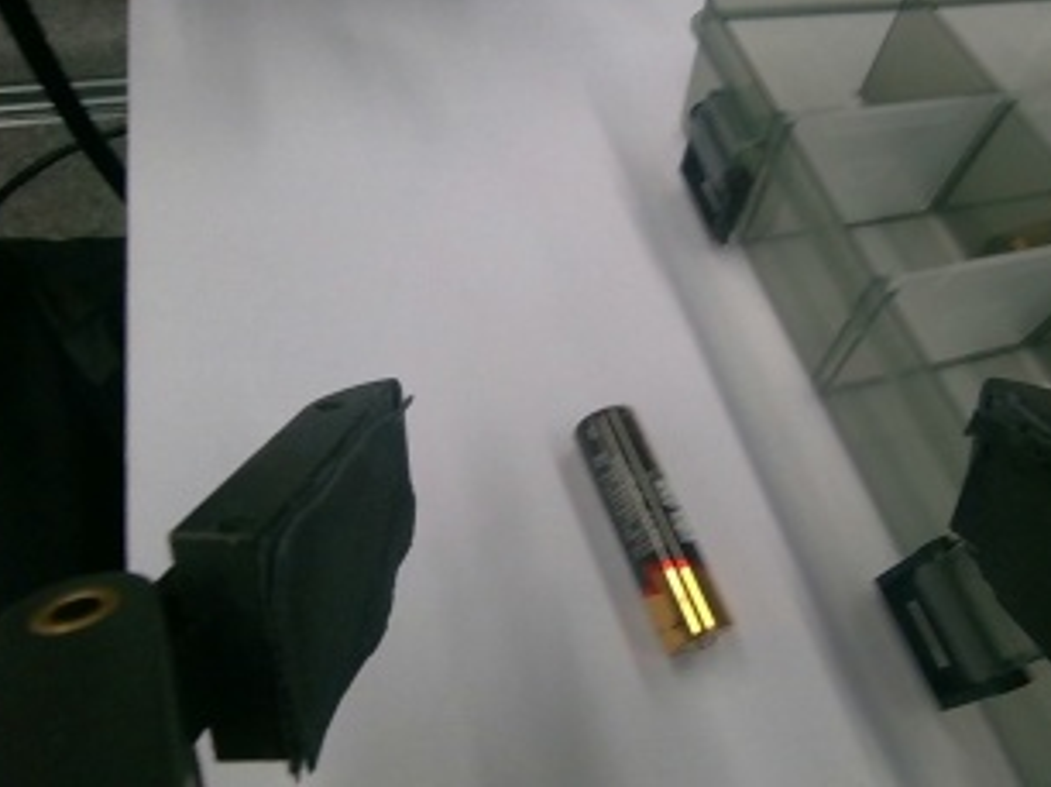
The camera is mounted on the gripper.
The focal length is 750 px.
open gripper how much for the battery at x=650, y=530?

1.3 centimeters.

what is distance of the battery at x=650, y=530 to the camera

14.2 centimeters.

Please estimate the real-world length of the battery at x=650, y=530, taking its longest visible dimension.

4.9 centimeters.

